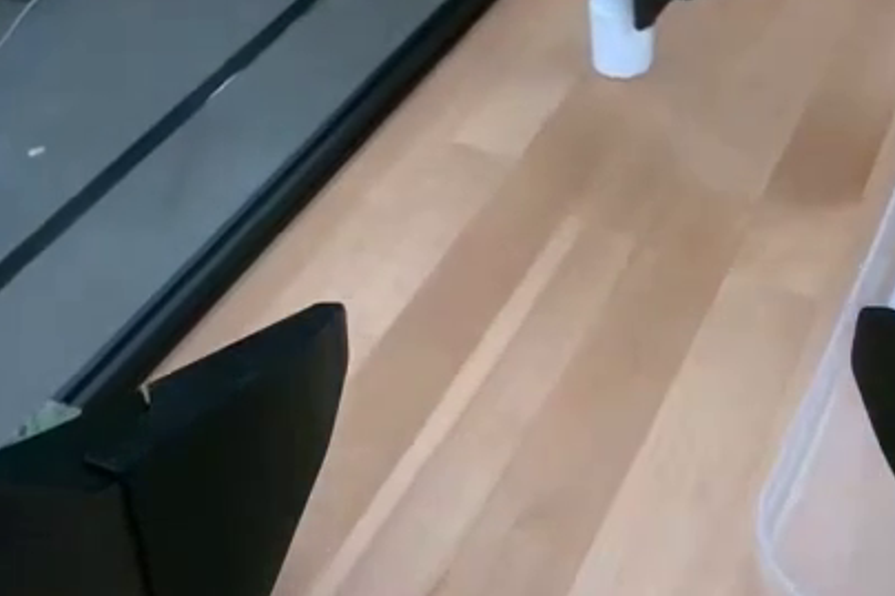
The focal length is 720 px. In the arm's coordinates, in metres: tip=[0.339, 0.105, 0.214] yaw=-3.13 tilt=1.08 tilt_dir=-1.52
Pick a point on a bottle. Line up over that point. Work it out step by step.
Bottle: pixel (623, 43)
Going straight down, the gripper lands: below the image
Offset right in the image: about 0.045 m
Offset up in the image: about 0.330 m
Image right, in the arm's axes = (cos(yaw), sin(yaw)) = (cos(-3.13), sin(-3.13)) = (-1.000, -0.012)
Image up, in the arm's axes = (-sin(yaw), cos(yaw)) = (0.012, -1.000)
Move = offset right * image right + offset up * image up = 0.045 * (-1.000, -0.012) + 0.330 * (0.012, -1.000) = (-0.041, -0.331) m
Target = tip + move = (0.339, 0.105) + (-0.041, -0.331) = (0.298, -0.226) m
Distance to move = sqrt((-0.041)^2 + (-0.331)^2) = 0.334 m
Lined up to begin with (within 0.02 m)? 0.334 >= 0.02, so no
